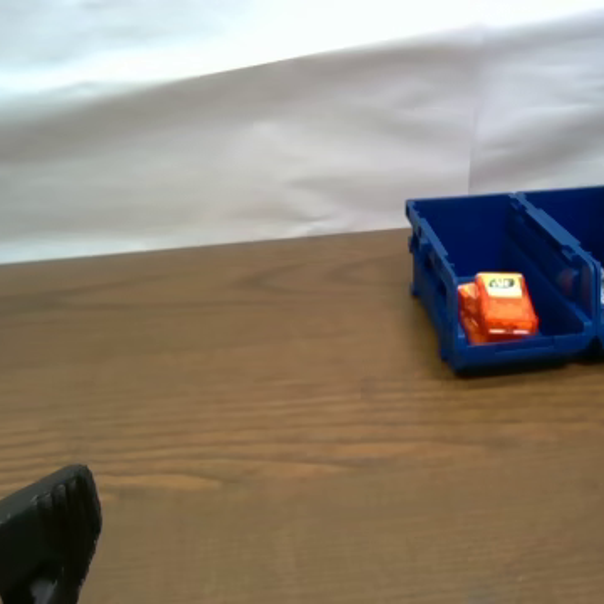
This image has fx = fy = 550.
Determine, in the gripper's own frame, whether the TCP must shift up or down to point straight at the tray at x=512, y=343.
down
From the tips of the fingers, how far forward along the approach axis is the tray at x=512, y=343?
258 mm
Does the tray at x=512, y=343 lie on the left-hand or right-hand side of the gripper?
right
